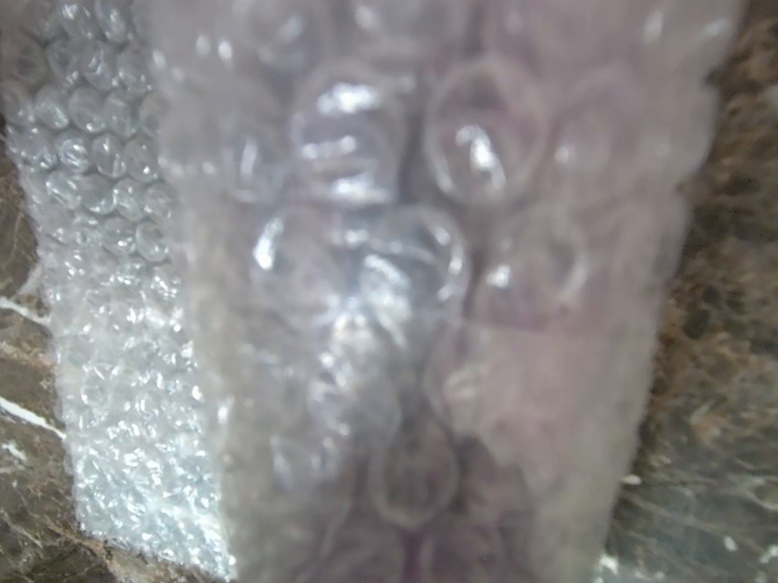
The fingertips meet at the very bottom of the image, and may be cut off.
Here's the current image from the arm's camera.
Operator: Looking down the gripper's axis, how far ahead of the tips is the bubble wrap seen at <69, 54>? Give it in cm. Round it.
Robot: About 6 cm.
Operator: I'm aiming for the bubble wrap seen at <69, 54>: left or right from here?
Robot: Left.
